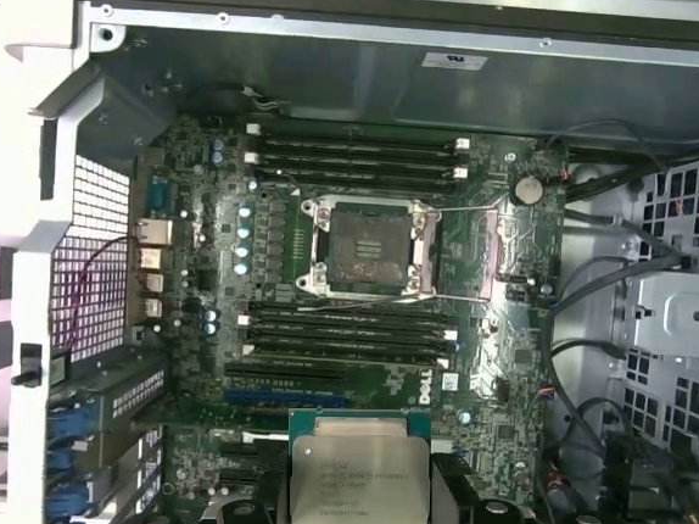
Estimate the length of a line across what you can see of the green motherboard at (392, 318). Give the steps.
True size ≈ 28.6 cm
Endpoints: (155, 315), (541, 320)
Size in pixels = √((541 - 155)² + (320 - 315)²) = 386 px
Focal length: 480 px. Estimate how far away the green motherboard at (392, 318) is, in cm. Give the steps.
Distance from the camera = focal length × true size / size in pixels = 480 × 28.6 / 386 = 35.6 cm
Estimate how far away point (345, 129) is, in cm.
35.6
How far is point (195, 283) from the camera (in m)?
0.359
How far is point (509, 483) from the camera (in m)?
0.368
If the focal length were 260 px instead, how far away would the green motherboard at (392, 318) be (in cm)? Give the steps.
Distance from the camera = focal length × true size / size in pixels = 260 × 28.6 / 386 = 19.3 cm
